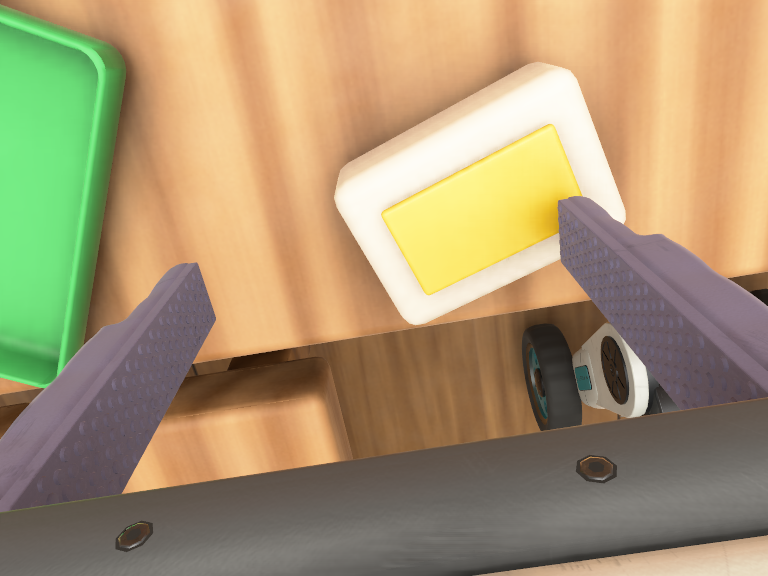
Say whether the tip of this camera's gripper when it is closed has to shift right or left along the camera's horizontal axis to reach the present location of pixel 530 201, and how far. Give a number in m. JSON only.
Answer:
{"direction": "right", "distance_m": 0.056}

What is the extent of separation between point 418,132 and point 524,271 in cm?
7.0

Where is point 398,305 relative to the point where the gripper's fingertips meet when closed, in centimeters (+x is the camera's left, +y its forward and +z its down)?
(-0.7, 3.0, 1.7)

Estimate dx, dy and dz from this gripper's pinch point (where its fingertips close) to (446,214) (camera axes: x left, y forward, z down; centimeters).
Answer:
(-2.5, 0.7, -1.8)

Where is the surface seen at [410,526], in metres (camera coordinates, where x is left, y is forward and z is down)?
(-0.003, 0.067, 0.028)

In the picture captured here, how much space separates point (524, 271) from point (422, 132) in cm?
6.8

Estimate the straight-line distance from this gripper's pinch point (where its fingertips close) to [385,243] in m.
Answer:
0.017

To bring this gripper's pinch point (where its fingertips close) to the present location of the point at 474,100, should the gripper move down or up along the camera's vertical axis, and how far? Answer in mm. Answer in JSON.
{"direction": "up", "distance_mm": 64}

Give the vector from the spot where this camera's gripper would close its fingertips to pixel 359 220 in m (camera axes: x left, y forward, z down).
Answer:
(0.008, 0.012, -0.016)

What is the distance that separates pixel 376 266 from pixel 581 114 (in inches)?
3.71

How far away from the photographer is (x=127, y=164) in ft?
0.830

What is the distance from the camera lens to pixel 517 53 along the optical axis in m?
0.237

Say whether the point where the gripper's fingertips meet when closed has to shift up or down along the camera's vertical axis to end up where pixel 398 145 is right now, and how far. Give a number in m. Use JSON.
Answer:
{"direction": "up", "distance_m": 0.046}

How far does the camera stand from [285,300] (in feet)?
0.928

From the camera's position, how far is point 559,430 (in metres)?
0.077

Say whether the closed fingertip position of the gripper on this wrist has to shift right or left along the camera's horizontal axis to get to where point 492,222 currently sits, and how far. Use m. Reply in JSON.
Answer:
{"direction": "right", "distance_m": 0.042}

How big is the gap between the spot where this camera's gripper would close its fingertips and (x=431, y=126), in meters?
0.059

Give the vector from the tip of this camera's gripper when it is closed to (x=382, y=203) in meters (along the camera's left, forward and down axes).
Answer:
(-0.001, 0.008, -0.022)

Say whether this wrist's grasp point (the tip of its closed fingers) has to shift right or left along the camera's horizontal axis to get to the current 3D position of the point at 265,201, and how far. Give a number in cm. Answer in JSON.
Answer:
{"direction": "left", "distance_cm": 5.3}

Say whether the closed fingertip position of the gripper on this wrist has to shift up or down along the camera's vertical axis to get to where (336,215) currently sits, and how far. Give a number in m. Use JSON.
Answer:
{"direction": "up", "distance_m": 0.024}
